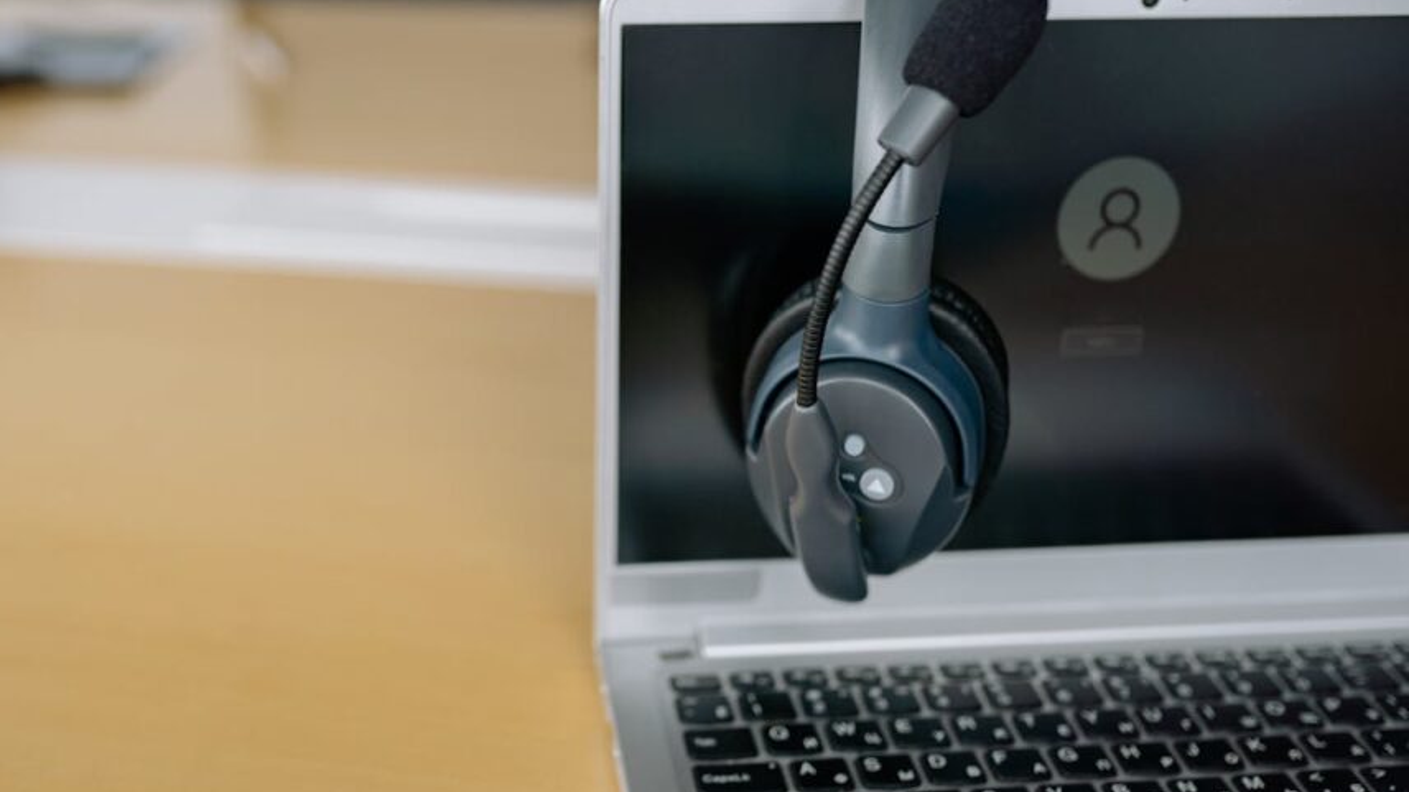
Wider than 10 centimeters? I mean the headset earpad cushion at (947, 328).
No

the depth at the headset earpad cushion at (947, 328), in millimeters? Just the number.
661

